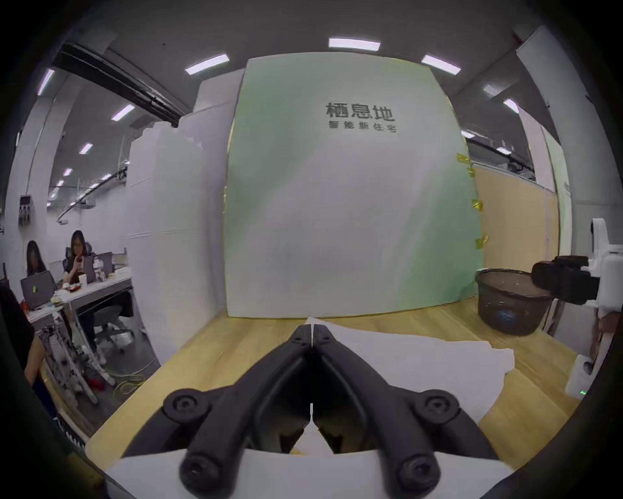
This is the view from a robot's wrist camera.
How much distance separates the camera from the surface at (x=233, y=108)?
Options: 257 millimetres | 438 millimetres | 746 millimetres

746 millimetres

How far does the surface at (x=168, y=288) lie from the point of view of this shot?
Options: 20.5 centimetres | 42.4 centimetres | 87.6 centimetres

42.4 centimetres

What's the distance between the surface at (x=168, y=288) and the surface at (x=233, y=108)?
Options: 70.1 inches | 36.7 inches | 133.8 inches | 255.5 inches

36.7 inches

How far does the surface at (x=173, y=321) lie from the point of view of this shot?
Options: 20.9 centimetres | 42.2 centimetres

42.2 centimetres

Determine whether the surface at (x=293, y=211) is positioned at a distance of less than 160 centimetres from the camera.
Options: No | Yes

Yes

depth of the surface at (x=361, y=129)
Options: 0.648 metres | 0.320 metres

0.648 metres

